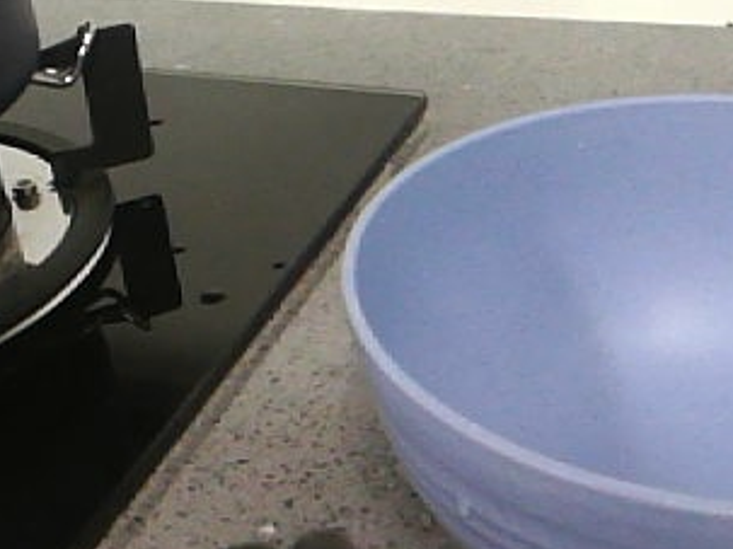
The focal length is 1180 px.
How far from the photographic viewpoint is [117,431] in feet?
1.018

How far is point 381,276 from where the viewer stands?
256 mm

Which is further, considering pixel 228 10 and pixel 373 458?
pixel 228 10

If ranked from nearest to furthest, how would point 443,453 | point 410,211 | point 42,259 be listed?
point 443,453
point 410,211
point 42,259

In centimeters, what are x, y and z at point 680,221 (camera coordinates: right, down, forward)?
(7.9, -1.3, 30.6)

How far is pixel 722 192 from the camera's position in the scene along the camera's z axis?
0.989 feet

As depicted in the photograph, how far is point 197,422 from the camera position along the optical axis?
1.045 feet

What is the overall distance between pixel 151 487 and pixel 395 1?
346mm

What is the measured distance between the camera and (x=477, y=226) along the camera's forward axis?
29.1 centimetres

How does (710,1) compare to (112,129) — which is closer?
(112,129)

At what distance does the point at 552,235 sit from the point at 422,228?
4.5 cm

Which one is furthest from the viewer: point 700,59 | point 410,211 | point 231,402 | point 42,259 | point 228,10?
point 228,10

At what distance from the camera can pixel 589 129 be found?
298 mm

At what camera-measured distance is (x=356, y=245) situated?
246 mm

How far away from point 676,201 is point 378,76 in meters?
0.231

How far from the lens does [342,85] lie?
49.0 centimetres

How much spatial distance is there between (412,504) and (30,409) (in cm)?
11.0

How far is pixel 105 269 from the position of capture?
377 mm

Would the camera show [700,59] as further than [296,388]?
Yes

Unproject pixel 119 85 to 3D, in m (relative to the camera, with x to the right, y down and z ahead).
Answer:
(-0.084, -0.064, 0.402)

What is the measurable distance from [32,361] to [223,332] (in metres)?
0.056

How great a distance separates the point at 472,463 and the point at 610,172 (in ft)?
0.424

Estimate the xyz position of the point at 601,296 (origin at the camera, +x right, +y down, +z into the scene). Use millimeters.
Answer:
(61, 6, 312)
